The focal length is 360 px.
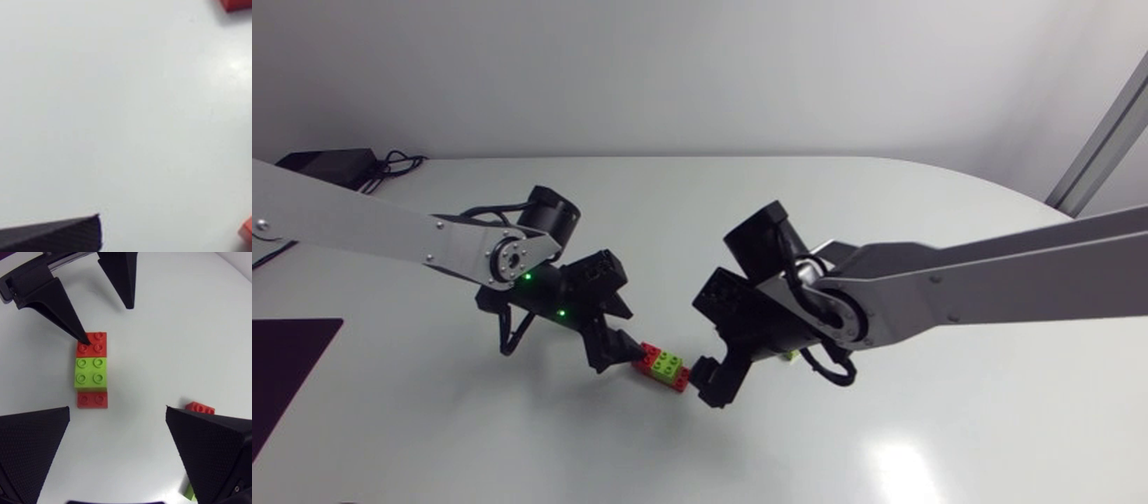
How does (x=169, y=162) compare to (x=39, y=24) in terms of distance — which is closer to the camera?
(x=169, y=162)

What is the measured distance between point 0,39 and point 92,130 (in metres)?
0.089

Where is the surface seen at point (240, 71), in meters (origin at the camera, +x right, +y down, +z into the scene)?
(0.055, -0.027, 0.167)

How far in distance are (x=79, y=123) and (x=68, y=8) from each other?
0.079 m

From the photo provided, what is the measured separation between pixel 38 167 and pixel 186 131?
0.070 meters

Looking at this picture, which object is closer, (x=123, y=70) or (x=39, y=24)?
(x=123, y=70)

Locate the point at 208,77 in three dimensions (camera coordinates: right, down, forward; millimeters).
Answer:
(39, -23, 168)

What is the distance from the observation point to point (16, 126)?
0.568 ft

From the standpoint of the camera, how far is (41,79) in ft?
0.603

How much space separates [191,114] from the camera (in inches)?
6.33

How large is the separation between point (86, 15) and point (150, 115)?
0.256ft

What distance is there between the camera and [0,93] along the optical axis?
0.605ft

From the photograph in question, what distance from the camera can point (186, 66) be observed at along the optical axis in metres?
0.173

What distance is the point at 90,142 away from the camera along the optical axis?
162 millimetres

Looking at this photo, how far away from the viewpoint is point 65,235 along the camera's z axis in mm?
91

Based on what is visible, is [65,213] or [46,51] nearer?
[65,213]

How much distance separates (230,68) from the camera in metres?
0.169

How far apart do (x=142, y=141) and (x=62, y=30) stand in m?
0.084

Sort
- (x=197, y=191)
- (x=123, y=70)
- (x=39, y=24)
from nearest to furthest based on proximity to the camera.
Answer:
1. (x=197, y=191)
2. (x=123, y=70)
3. (x=39, y=24)

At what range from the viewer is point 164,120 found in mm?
162

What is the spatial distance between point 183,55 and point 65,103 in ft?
0.207

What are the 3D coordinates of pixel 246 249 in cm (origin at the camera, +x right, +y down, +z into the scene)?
(4.6, 4.9, 13.0)

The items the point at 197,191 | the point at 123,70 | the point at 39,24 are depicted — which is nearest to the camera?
the point at 197,191
